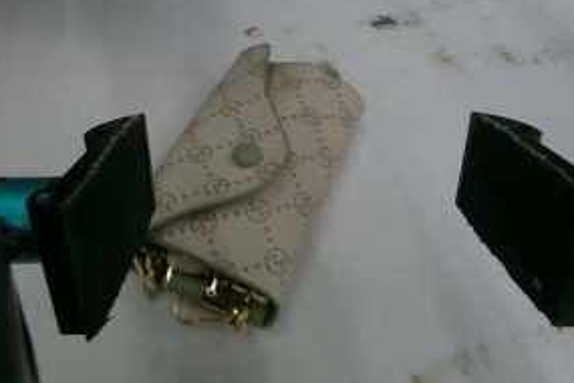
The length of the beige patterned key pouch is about 114mm.
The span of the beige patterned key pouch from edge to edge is 56mm.
